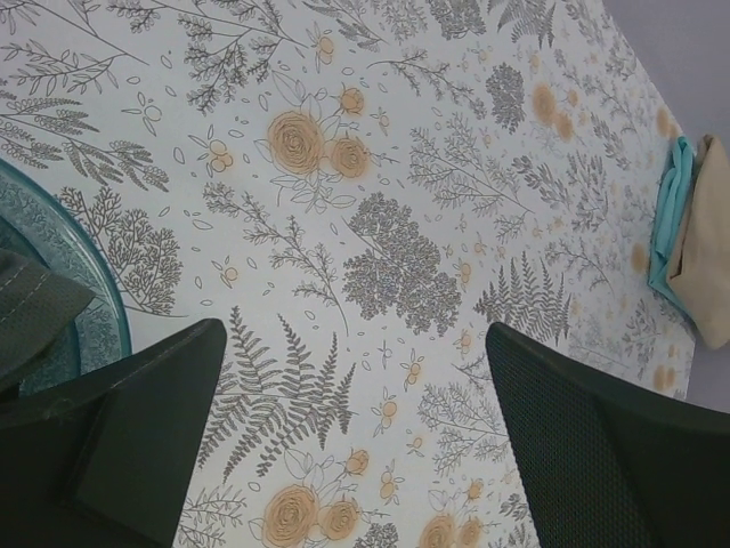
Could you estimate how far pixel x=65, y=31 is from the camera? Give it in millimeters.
210
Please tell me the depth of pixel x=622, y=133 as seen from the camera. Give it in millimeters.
540
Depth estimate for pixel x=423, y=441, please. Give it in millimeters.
351
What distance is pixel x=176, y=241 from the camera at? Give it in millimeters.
240
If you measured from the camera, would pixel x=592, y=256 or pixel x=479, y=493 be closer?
pixel x=479, y=493
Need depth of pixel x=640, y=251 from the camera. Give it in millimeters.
573
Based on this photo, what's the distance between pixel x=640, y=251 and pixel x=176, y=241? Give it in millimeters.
572
